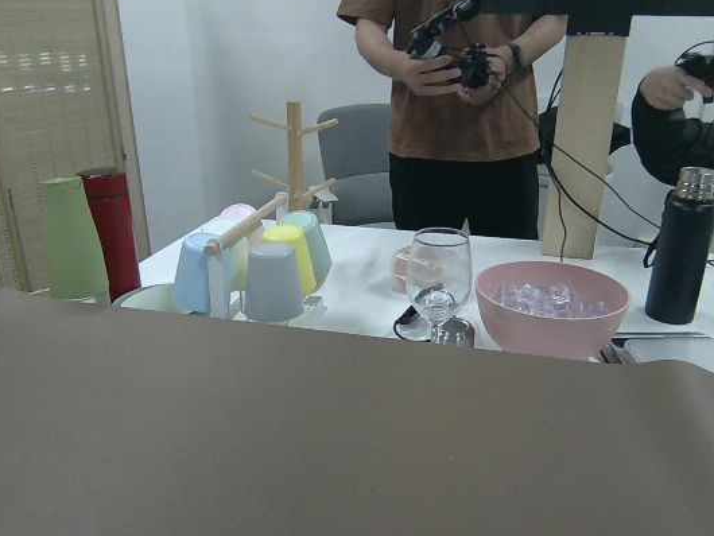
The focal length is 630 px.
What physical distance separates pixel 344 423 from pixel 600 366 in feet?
0.87

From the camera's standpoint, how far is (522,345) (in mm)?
765

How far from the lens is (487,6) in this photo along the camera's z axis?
108.5 centimetres

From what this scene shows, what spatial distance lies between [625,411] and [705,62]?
3.085 ft

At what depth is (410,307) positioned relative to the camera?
2.980 feet

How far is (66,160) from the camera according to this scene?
5.645 feet

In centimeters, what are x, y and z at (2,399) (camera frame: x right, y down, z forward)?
(-31.8, 11.8, 56.4)

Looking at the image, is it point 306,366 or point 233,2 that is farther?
point 233,2

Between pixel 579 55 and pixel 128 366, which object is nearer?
pixel 128 366

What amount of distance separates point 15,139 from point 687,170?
147.7cm

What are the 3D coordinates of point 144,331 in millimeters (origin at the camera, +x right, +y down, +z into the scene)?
(-230, 70, 684)

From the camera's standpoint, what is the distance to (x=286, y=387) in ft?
1.91

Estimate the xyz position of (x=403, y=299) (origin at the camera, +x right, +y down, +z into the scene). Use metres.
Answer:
(0.076, 0.052, 1.015)

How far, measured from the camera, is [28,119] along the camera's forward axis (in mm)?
1589

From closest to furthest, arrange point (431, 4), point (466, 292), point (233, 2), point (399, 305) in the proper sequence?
point (466, 292), point (399, 305), point (431, 4), point (233, 2)

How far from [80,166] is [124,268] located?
1025 millimetres

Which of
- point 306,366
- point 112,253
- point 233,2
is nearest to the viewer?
point 306,366

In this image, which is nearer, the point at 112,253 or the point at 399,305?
the point at 112,253

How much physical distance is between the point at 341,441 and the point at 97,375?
25.7 centimetres

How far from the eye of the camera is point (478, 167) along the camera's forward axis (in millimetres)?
1520

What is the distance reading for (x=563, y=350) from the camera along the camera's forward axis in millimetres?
750

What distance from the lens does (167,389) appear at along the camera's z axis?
0.58 metres

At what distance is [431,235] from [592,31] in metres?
0.59
